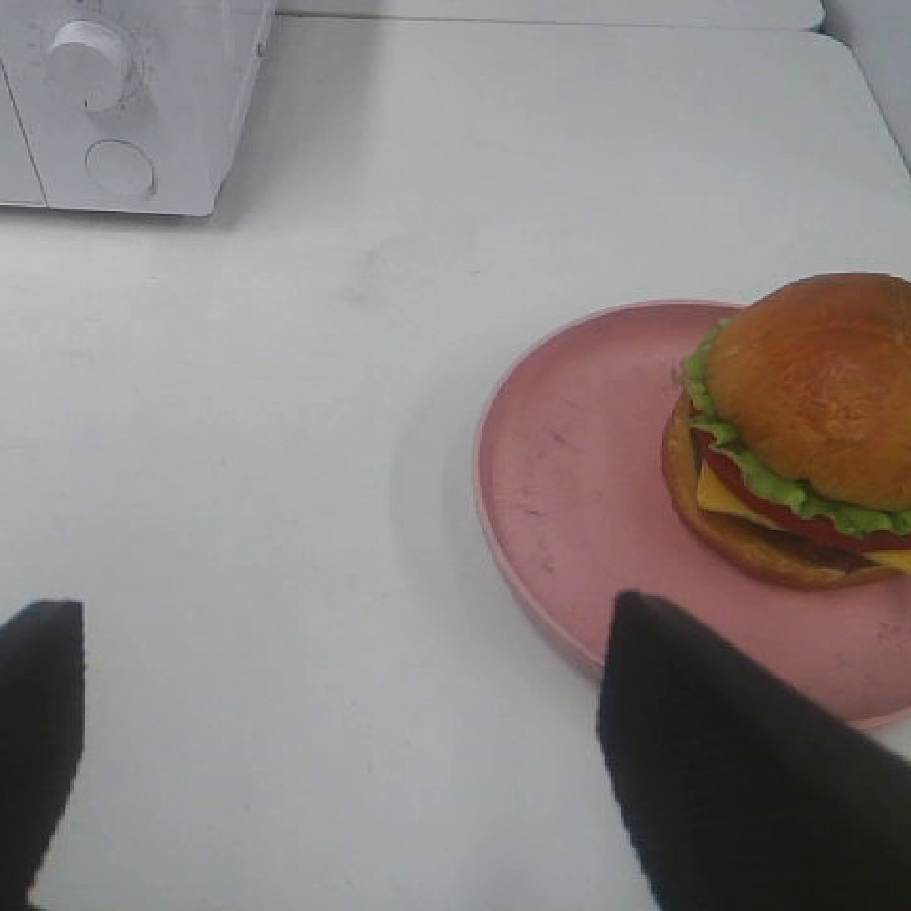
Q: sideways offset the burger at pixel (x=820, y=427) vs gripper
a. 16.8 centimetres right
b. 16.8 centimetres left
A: a
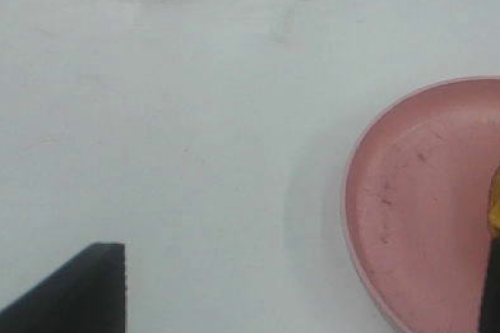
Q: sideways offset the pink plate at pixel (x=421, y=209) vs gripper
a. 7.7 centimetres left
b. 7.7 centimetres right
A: b
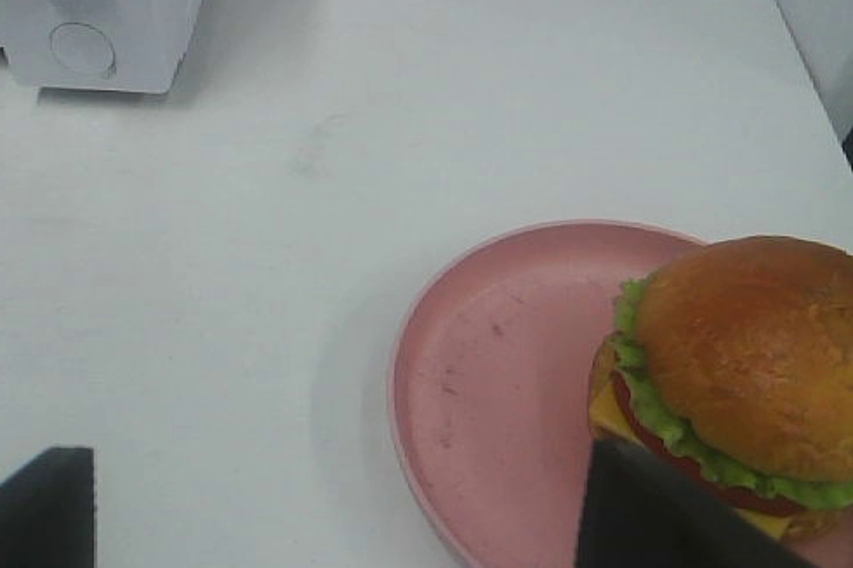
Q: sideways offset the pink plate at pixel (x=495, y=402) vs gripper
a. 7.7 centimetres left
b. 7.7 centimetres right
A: b
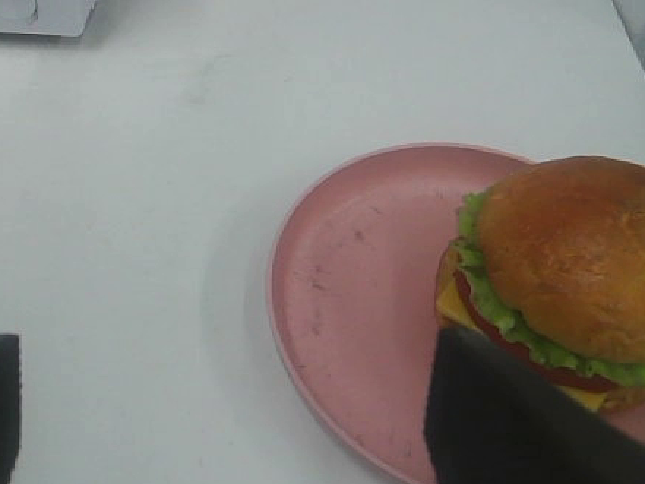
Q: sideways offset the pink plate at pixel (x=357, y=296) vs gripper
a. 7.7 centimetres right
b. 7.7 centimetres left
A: a
